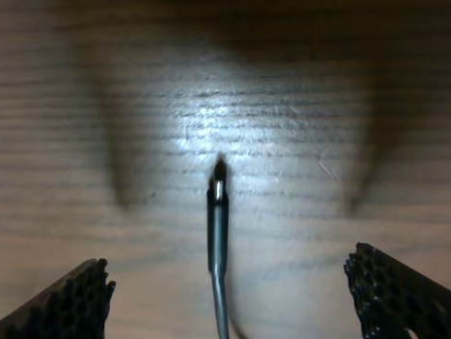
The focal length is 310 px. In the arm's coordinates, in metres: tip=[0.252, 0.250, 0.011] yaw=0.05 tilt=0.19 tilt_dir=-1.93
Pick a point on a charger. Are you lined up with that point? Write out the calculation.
Charger: at (219, 247)
Where the gripper would land: (220, 236)
Offset right in the picture ≈ 0.000 m
Offset up in the picture ≈ -0.005 m
Picture right, in the arm's axes = (cos(yaw), sin(yaw)) = (cos(0.05), sin(0.05)) = (0.999, 0.050)
Picture up, in the arm's axes = (-sin(yaw), cos(yaw)) = (-0.050, 0.999)
Move = offset right · picture right + offset up · picture up = 0.000 · (0.999, 0.050) + (-0.005) · (-0.050, 0.999) = (0.000, -0.005) m
New position = tip + move = (0.252, 0.250) + (0.000, -0.005) = (0.252, 0.245) m
Distance to move = √(0.000² + (-0.005)²) = 0.005 m
Lined up (within 0.02 m)? 0.005 < 0.02, so yes
